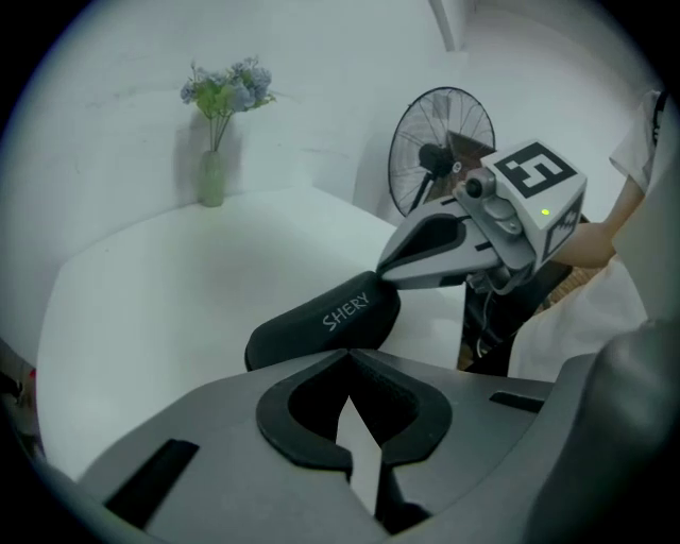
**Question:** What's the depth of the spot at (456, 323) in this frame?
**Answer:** 22.1 centimeters

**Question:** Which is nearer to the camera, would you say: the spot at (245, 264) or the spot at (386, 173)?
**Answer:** the spot at (245, 264)

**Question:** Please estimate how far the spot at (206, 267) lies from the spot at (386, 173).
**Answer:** 113.4 centimeters

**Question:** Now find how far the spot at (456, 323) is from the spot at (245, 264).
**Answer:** 33.6 centimeters

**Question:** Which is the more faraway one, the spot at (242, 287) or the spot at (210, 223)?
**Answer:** the spot at (210, 223)

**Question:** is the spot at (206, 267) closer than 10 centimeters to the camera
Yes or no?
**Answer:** no

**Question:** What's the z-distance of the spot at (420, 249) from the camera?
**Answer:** 15.9 centimeters

